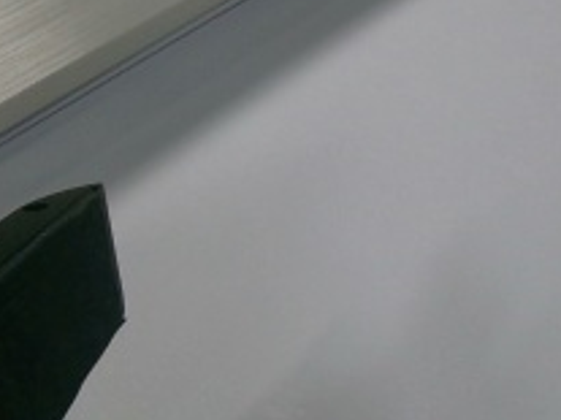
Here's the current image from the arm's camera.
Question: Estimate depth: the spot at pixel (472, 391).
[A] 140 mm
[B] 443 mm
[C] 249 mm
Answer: [A] 140 mm

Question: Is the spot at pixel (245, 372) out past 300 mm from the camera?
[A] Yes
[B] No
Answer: [B] No

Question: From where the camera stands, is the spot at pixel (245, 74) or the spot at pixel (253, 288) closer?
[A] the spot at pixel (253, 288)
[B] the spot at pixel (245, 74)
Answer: [A] the spot at pixel (253, 288)

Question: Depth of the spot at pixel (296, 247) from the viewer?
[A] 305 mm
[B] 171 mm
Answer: [B] 171 mm

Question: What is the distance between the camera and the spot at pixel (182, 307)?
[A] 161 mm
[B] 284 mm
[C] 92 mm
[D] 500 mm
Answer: [A] 161 mm

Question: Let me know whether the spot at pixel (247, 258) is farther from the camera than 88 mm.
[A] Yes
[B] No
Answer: [A] Yes

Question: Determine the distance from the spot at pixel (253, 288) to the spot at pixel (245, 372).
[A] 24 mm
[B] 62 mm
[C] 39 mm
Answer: [A] 24 mm

